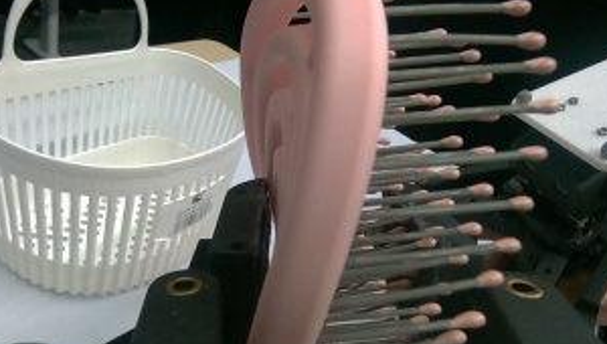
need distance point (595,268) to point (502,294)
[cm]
18.0 centimetres
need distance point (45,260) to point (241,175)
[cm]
19.7 centimetres
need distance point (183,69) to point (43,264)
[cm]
16.0 centimetres
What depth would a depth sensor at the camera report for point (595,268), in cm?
21.1 centimetres
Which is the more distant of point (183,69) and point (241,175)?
point (241,175)
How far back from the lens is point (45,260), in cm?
22.4 centimetres
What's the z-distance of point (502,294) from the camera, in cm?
7.0 centimetres
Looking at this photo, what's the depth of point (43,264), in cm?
22.7 centimetres
